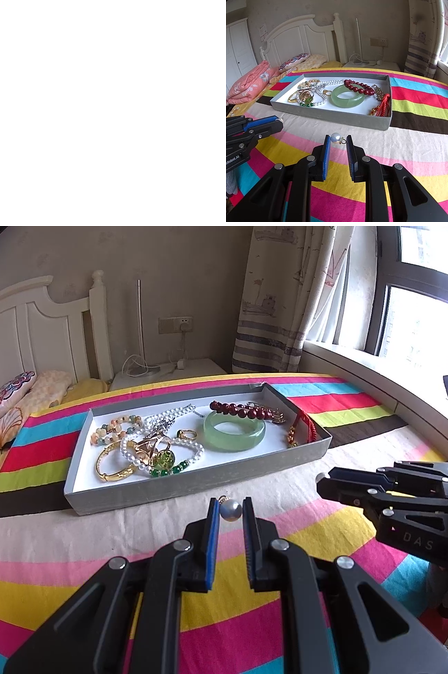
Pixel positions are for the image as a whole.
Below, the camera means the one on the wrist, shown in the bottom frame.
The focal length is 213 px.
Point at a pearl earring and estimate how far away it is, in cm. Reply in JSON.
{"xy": [231, 510], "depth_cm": 12.4}
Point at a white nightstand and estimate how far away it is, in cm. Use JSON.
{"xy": [170, 371], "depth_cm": 91.0}
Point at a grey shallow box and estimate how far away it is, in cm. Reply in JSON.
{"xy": [176, 487], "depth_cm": 18.6}
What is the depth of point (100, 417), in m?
0.273
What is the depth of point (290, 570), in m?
0.065
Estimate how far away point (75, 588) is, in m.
0.110
